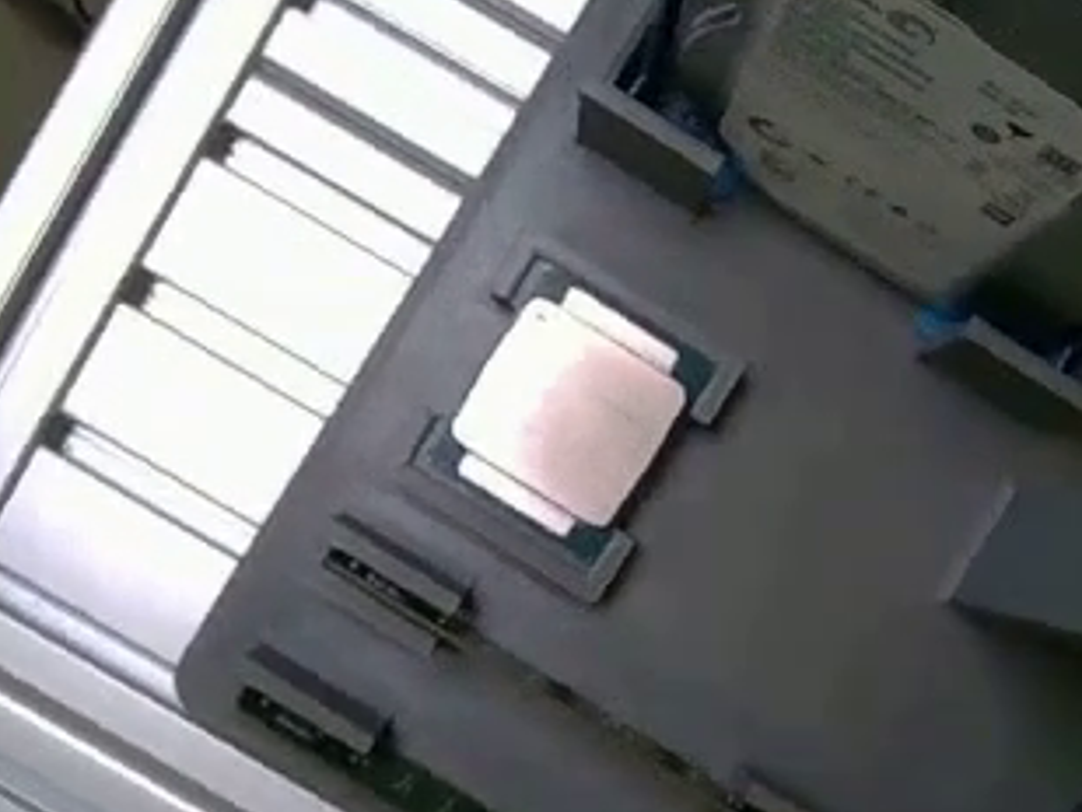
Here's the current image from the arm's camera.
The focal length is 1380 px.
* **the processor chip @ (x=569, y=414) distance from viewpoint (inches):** 12.1
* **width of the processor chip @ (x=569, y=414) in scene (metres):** 0.043
